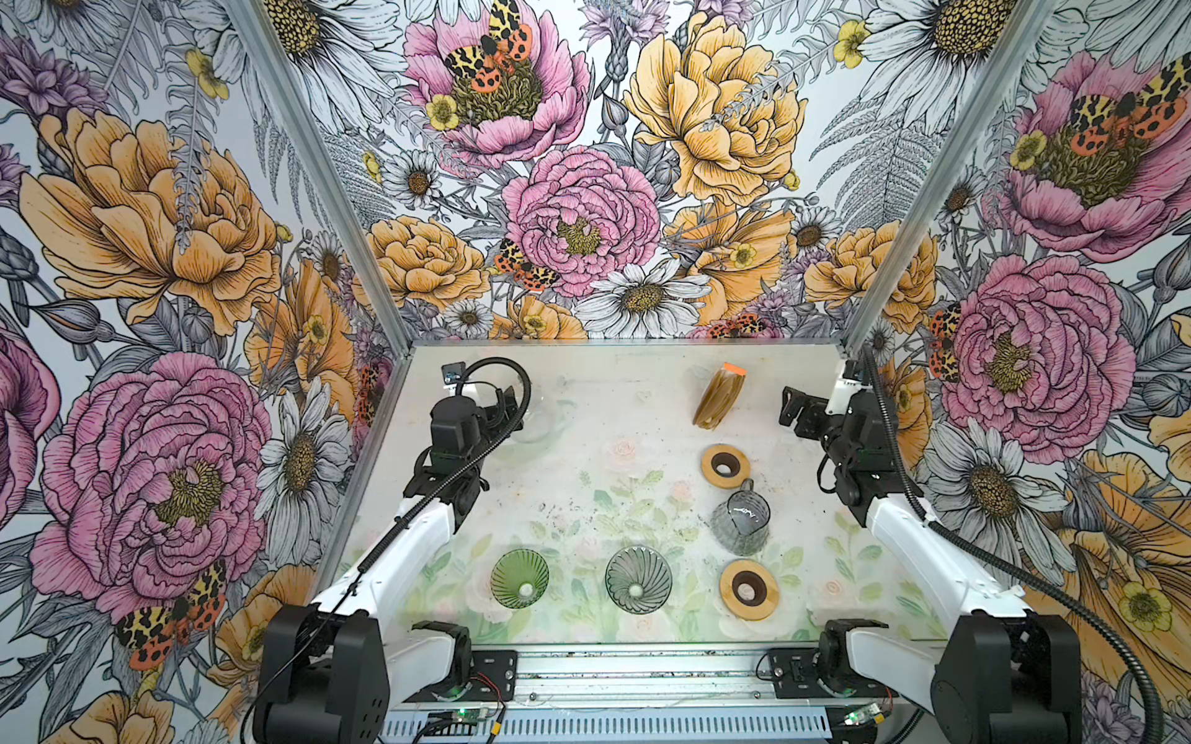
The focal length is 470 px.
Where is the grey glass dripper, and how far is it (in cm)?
(639, 580), 83.0 cm
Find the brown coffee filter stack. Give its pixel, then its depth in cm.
(721, 395), 104.4 cm
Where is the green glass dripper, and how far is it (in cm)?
(520, 577), 81.8 cm
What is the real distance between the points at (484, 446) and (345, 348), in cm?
53.0
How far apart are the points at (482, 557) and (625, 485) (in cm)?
31.0
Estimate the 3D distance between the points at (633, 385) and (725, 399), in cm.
23.7
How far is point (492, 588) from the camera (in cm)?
76.7
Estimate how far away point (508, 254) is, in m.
1.092
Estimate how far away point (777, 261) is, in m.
1.110
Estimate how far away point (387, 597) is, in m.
0.463
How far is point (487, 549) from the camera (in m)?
0.891
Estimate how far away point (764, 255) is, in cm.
109.5
